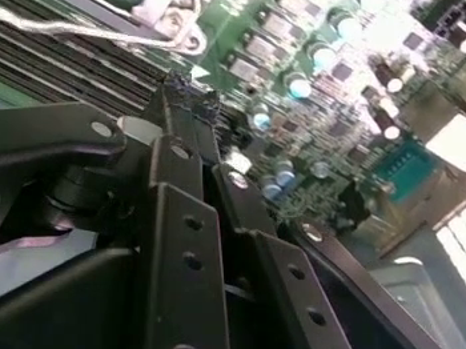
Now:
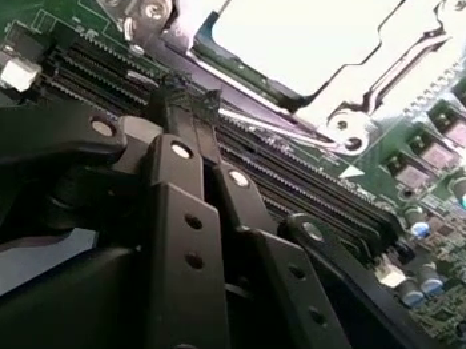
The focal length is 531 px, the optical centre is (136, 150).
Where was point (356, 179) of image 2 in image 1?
[204, 79]
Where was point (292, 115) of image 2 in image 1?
[132, 16]
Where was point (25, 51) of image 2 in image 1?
out of view
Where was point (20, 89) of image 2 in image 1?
out of view
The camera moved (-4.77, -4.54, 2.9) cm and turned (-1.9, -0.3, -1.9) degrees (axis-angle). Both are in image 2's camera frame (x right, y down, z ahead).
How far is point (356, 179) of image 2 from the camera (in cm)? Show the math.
Match in image 1: (204, 79)
Lens distortion: small
With the camera's turn undone = (204, 79) rotated by (1.9, 0.3, 1.9) degrees = (210, 63)
Parallax in x = 210 − 356 = -146 px
Pixels from centre = 210 − 136 = 74 px
Depth = (focal length × move right − pixels from centre × move ahead) ÷ parallax = (531 × (-4.77) − 74 × 2.9) ÷ (-146) = (-2532.87 − 214.6) ÷ (-146) = -2747.47 ÷ (-146) = 18.8 cm
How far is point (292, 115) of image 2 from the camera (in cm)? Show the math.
Match in image 1: (132, 16)
Lens distortion: small
With the camera's turn undone = (132, 16) rotated by (1.9, 0.3, 1.9) degrees = (140, -3)
Parallax in x = 140 − 292 = -152 px
Pixels from centre = 140 − 136 = 4 px
Depth = (focal length × move right − pixels from centre × move ahead) ÷ parallax = (531 × (-4.77) − 4 × 2.9) ÷ (-152) = (-2532.87 − 11.6) ÷ (-152) = -2544.47 ÷ (-152) = 16.7 cm
